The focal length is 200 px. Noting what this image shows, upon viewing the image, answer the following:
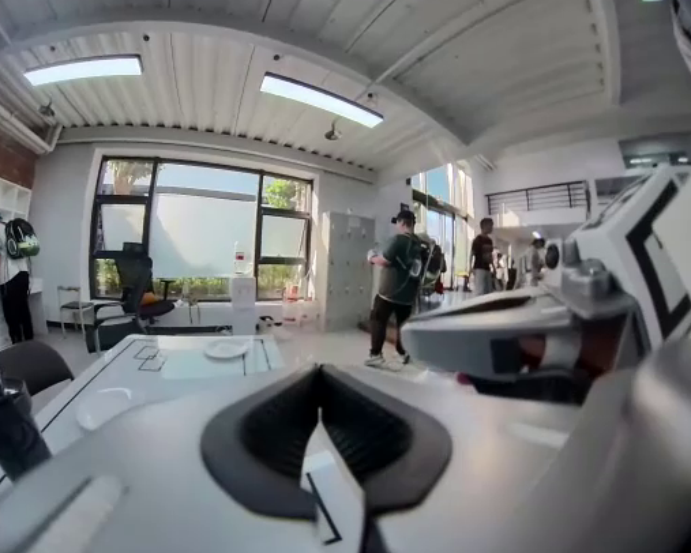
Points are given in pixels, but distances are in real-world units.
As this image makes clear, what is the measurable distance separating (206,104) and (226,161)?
3.333ft

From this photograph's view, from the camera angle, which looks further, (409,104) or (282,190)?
(282,190)

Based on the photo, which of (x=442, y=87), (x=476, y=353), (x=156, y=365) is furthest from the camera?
(x=442, y=87)

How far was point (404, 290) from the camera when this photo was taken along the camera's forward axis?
193.3 cm

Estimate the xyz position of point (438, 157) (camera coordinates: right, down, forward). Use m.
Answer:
(1.395, -1.700, 2.644)

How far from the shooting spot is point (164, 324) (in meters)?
2.11

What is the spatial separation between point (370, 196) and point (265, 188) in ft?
6.45

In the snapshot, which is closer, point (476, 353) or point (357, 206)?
point (476, 353)

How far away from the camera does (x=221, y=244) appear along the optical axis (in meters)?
2.78

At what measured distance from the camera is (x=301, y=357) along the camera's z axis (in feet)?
7.56

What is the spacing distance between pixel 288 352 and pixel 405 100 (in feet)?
9.90

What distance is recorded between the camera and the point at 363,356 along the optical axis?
2495 mm

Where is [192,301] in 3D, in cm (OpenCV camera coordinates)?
(-214.7, 39.5, 244.1)

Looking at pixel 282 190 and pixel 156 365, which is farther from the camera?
pixel 282 190

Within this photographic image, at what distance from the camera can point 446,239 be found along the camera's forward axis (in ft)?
18.14

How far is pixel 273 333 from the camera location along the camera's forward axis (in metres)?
2.71

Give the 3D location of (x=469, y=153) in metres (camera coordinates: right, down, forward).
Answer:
(1.695, -1.587, 2.299)

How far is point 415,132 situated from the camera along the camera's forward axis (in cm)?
239.4

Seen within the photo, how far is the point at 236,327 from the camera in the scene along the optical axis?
2.45 meters

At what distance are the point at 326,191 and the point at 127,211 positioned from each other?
3206 millimetres

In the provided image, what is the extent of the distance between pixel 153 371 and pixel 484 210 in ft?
25.42

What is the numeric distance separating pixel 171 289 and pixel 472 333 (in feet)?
11.52

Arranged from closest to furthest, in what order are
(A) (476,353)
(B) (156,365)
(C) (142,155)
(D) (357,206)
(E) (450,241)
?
(A) (476,353)
(B) (156,365)
(C) (142,155)
(D) (357,206)
(E) (450,241)
